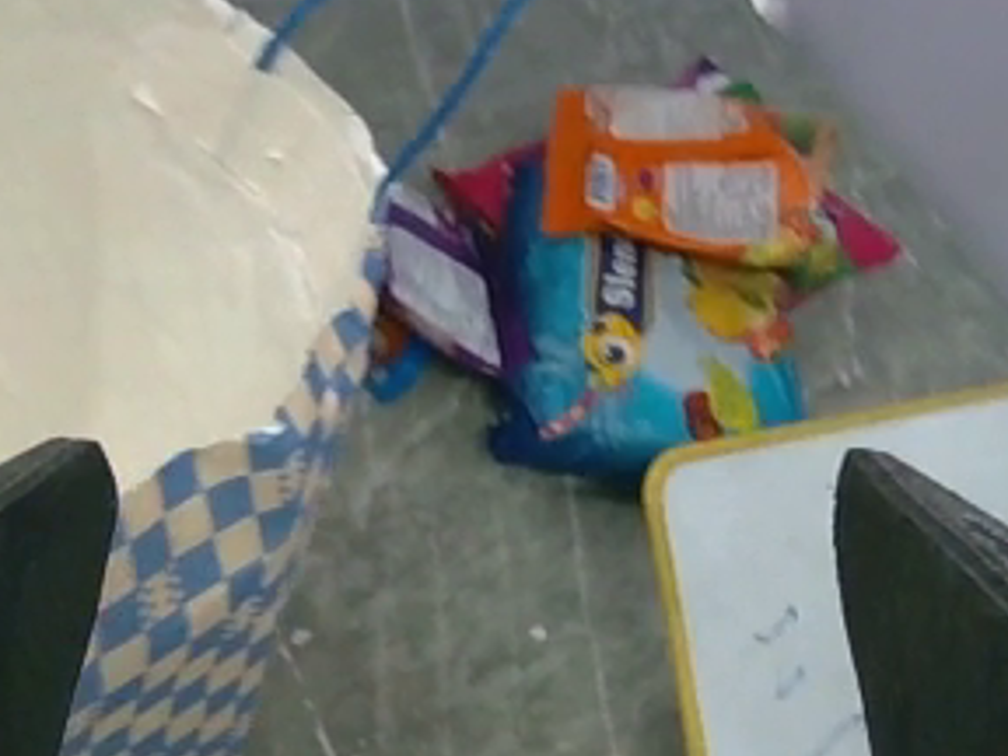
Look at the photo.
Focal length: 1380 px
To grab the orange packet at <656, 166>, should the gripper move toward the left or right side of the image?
right
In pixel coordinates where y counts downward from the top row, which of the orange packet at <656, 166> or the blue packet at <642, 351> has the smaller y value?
the orange packet
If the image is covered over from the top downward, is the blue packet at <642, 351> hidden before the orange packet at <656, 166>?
no
